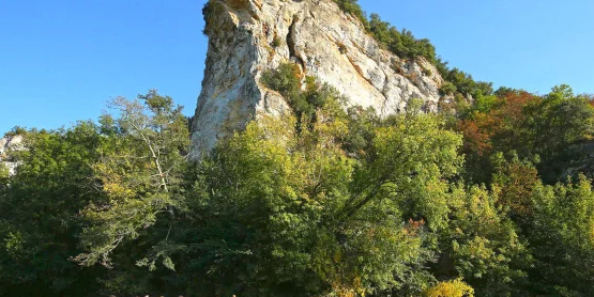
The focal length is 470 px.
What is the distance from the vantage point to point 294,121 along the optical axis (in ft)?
86.3

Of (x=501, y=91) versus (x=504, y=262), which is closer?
(x=504, y=262)

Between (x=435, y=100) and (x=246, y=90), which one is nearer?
(x=246, y=90)

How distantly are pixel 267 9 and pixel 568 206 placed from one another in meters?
28.3

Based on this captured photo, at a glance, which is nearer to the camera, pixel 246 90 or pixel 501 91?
pixel 246 90

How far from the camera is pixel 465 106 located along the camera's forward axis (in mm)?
46898

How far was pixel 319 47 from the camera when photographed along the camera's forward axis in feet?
142

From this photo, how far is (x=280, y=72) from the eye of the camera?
36.6 metres

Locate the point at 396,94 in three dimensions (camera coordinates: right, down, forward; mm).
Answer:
(10256, -5566, 48271)

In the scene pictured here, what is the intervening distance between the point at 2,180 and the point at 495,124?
37142 millimetres

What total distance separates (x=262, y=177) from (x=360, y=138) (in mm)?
13889

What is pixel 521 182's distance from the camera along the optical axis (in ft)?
90.2

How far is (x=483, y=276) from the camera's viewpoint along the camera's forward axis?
22.5 metres

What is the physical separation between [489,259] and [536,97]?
18.9m

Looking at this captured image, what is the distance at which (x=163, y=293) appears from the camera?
974 inches

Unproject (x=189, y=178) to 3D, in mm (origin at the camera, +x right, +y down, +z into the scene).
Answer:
(-6056, 1727, 26452)

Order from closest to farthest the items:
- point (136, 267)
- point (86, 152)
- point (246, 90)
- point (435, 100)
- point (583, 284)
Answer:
point (583, 284) → point (136, 267) → point (86, 152) → point (246, 90) → point (435, 100)

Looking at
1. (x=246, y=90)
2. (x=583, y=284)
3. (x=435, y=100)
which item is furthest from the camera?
(x=435, y=100)

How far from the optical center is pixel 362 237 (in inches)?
824

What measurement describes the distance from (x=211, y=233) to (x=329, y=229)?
626cm

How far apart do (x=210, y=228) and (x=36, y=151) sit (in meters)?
16.4

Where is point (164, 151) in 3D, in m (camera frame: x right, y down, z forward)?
(-7.75, 0.16, 27.34)

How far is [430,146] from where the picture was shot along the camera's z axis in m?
20.0
